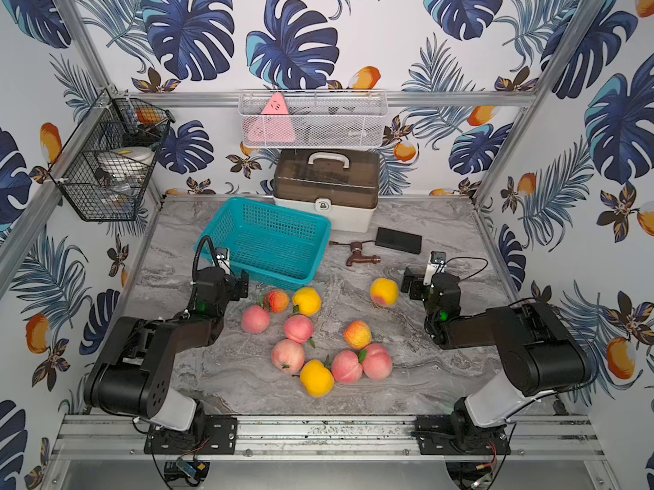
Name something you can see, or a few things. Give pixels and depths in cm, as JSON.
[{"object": "pink peach", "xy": [288, 356], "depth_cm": 80.6}, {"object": "orange yellow peach", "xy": [357, 333], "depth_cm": 85.7}, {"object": "yellow peach front", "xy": [315, 378], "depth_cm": 78.8}, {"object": "pink peach", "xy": [377, 365], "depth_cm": 79.8}, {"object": "pink peach", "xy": [298, 328], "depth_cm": 85.4}, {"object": "black battery box", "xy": [390, 238], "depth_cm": 110.7}]
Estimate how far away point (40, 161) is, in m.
0.72
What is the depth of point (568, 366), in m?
0.47
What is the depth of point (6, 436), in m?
0.62
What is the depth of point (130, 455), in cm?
74.0
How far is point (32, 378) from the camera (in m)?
0.69
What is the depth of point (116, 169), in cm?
82.4
